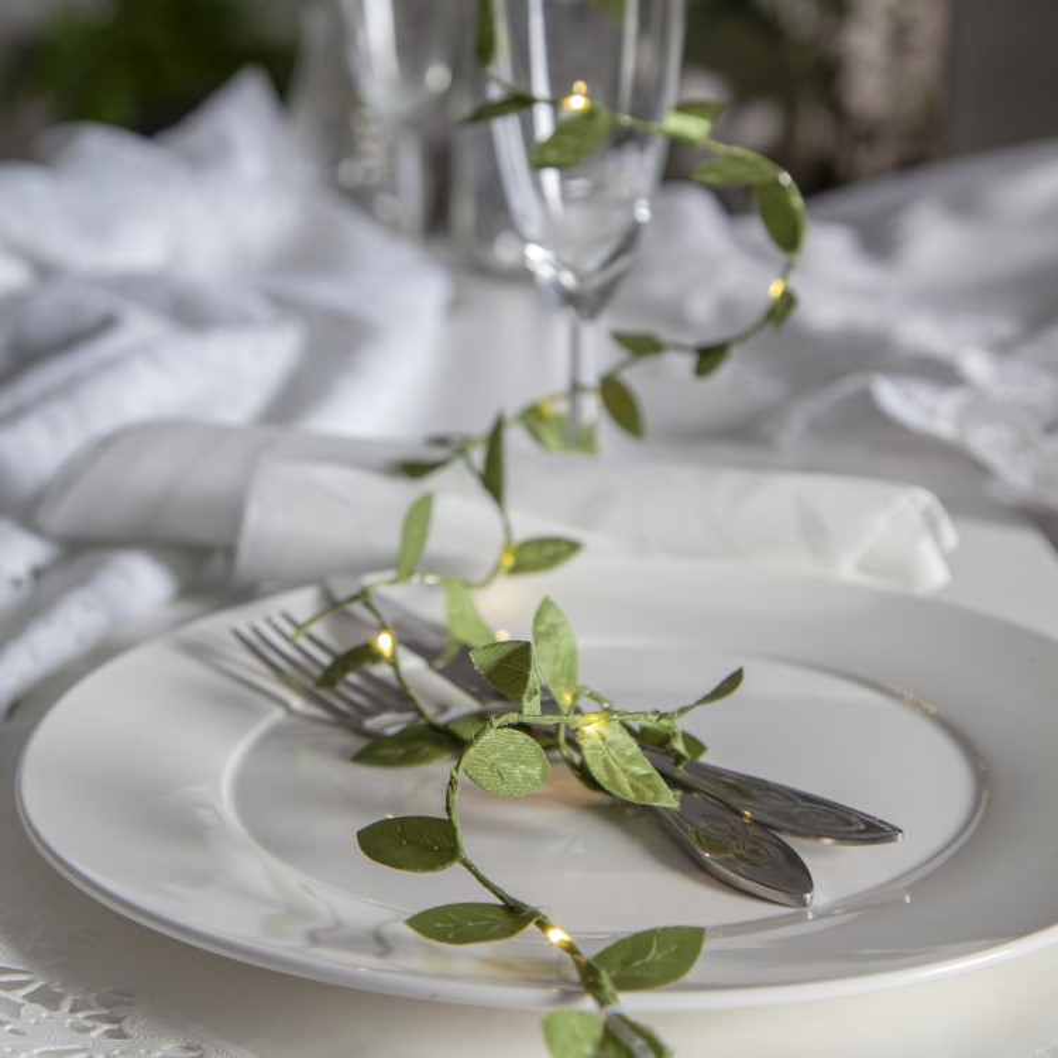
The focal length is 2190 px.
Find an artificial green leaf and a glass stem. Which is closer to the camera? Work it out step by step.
Artificial green leaf: pixel (471, 923), depth: about 42.9 cm
Glass stem: pixel (583, 380), depth: about 72.8 cm
Compare the depths: 42.9 < 72.8
Answer: artificial green leaf
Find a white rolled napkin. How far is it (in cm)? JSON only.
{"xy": [545, 494], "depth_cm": 64.7}
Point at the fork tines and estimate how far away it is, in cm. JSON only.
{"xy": [308, 666], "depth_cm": 57.0}
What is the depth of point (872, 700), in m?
0.557
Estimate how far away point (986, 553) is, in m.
0.675
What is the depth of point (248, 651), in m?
0.578
